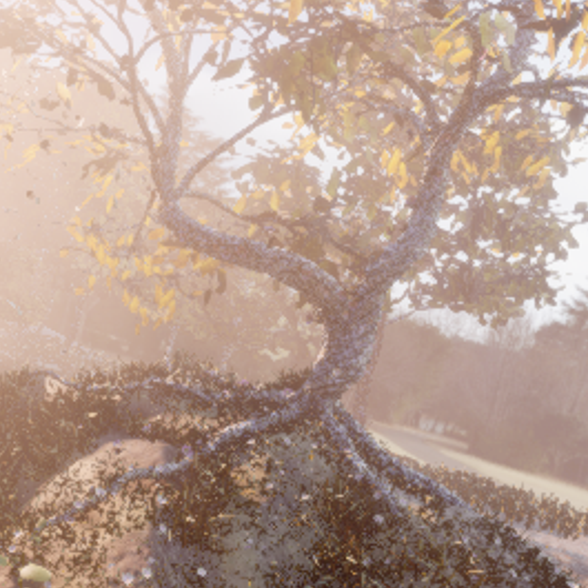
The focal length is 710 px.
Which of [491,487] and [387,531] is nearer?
[387,531]

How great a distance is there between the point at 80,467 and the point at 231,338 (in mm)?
39743

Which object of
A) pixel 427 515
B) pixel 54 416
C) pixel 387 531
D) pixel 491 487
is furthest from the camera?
pixel 491 487

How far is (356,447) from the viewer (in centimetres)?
2302

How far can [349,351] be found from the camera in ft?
79.7

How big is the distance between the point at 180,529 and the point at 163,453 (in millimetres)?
3252

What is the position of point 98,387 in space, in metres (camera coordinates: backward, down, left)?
(-23.79, 3.32, 6.87)

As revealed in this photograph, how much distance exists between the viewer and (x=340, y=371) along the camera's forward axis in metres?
23.6

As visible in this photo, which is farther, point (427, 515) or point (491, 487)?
point (491, 487)

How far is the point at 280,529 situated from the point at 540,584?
21.8 ft

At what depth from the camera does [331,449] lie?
21.4 m

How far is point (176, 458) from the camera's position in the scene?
19.7 m

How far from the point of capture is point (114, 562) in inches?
608

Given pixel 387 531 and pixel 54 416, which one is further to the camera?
pixel 54 416

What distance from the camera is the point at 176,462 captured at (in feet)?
64.7

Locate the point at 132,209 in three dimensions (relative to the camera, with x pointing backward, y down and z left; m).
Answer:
(-68.29, -7.76, 15.96)

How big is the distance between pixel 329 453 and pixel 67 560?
29.6 ft

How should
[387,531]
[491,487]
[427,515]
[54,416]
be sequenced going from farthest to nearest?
1. [491,487]
2. [54,416]
3. [427,515]
4. [387,531]

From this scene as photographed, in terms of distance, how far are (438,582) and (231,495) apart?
5.44 m

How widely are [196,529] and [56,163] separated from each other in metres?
62.8

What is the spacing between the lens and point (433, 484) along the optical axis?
21788mm

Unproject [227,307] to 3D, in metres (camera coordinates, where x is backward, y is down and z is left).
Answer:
(-56.69, 1.37, 5.62)

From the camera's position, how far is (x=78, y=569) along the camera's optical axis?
49.8ft
